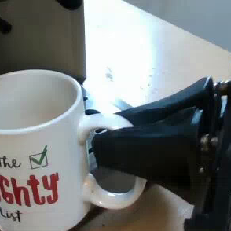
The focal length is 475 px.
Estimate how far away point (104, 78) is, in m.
0.63
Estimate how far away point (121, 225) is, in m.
0.44
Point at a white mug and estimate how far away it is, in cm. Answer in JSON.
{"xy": [22, 151], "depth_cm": 28.1}
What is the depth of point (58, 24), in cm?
45.4
